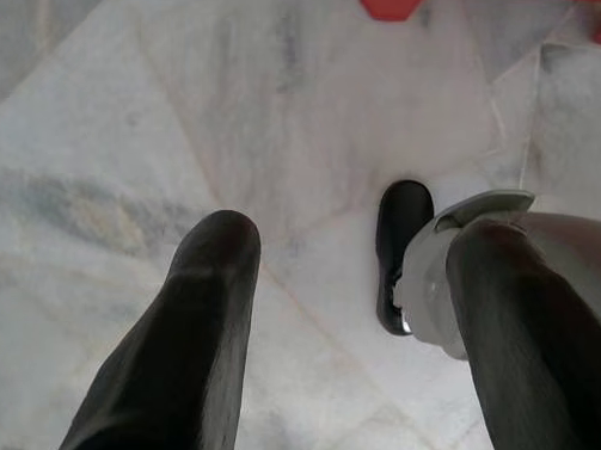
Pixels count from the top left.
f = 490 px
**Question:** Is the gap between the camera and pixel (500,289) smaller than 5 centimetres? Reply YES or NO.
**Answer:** NO

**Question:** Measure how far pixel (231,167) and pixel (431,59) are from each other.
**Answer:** 29.0 centimetres

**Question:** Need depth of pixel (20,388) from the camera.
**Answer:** 68.4 centimetres

